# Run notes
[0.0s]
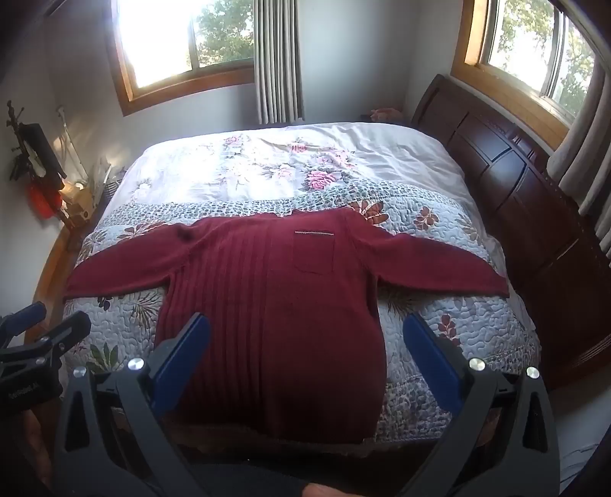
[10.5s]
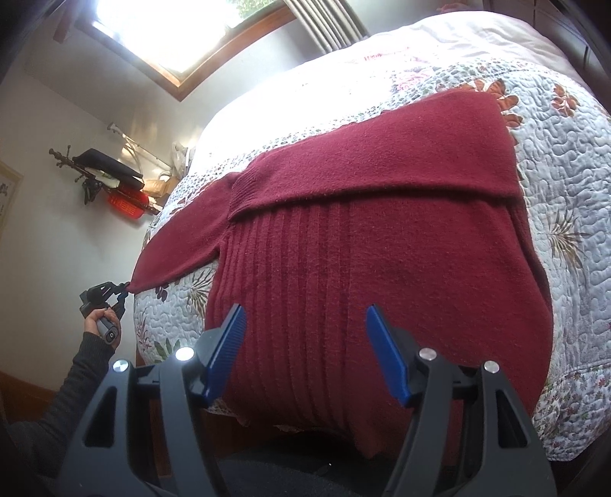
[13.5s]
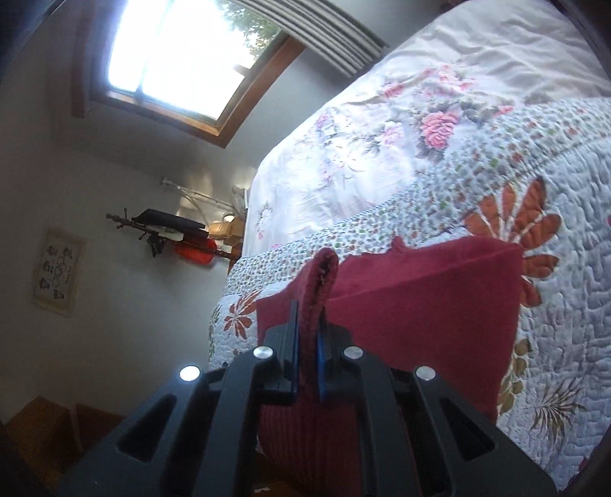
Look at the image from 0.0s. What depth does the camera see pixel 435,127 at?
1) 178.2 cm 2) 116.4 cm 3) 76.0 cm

2

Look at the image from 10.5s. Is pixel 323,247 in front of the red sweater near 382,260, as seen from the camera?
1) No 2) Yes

1

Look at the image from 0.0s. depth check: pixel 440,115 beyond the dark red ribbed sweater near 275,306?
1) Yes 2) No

1

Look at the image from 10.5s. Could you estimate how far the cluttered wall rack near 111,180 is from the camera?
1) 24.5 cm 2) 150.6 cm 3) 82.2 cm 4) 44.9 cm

2

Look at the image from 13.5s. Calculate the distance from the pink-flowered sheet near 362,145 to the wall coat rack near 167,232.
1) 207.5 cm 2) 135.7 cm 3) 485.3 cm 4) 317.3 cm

1

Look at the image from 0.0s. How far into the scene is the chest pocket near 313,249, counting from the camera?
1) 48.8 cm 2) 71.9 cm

1

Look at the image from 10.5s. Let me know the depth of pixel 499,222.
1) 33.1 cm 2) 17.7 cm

2

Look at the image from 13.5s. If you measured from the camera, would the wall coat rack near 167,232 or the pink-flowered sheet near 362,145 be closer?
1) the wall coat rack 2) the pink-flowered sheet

2

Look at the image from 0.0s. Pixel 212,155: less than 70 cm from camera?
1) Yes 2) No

2

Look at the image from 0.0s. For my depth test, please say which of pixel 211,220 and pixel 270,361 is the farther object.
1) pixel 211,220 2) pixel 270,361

1

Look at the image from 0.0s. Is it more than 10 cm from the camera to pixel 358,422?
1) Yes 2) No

1

